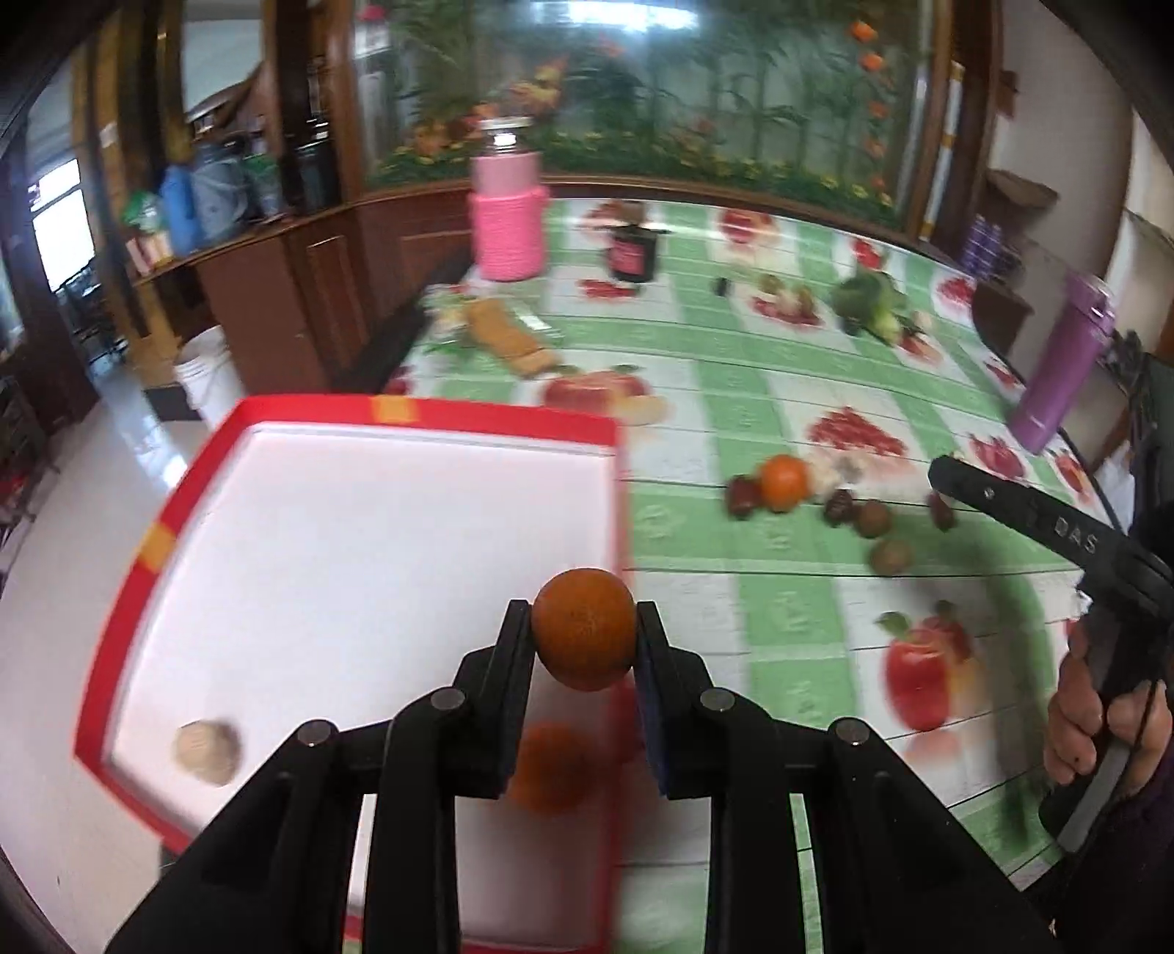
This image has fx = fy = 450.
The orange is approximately 1.0 in in width.
